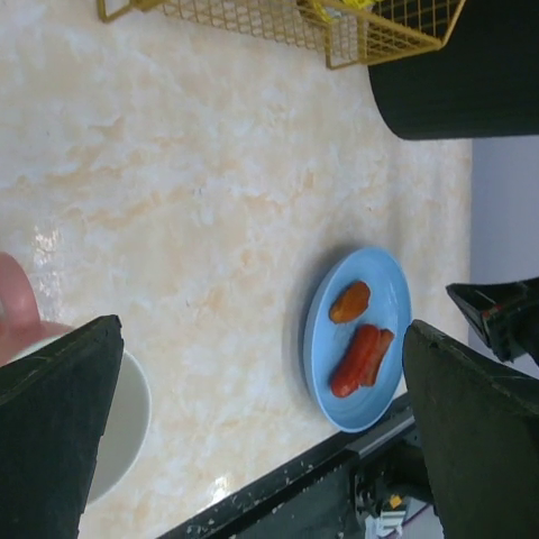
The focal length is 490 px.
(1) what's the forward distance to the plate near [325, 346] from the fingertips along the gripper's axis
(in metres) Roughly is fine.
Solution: Roughly 0.18 metres.
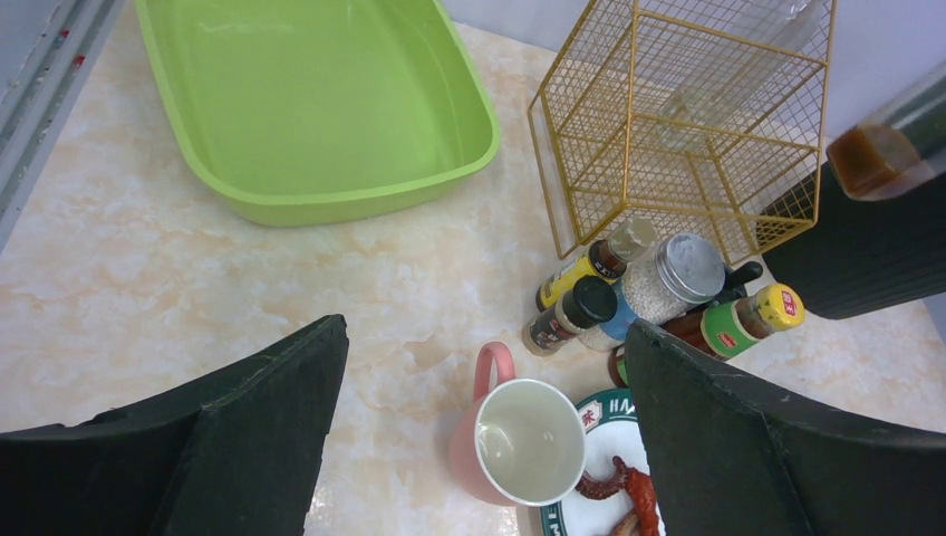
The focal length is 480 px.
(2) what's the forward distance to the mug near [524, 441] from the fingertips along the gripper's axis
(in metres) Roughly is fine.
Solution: Roughly 0.06 metres.
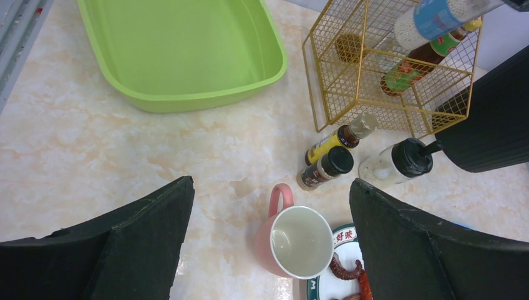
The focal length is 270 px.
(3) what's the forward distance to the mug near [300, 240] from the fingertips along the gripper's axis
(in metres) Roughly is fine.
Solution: Roughly 0.06 metres.
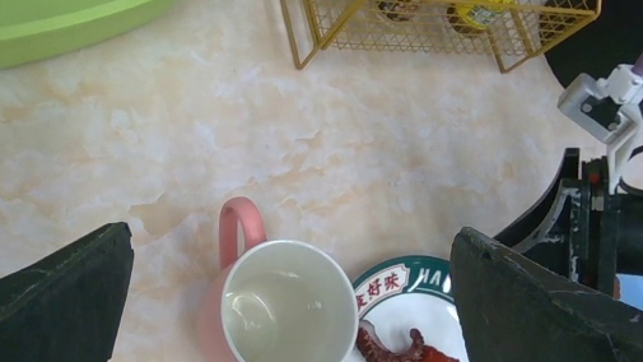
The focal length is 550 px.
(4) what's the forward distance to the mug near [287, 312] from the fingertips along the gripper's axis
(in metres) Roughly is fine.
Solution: Roughly 0.09 metres.
